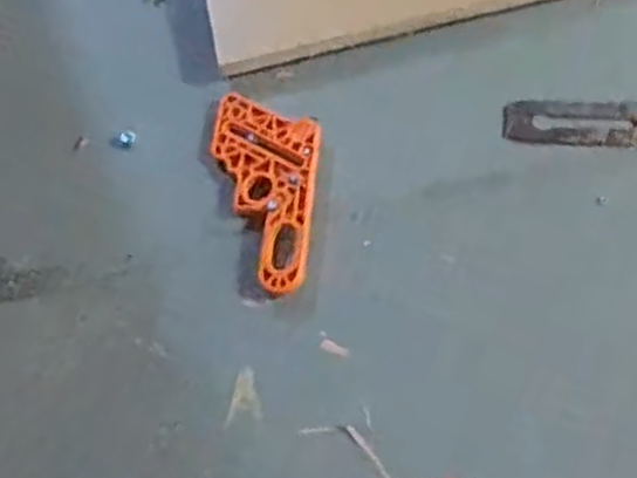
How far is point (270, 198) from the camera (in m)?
0.690
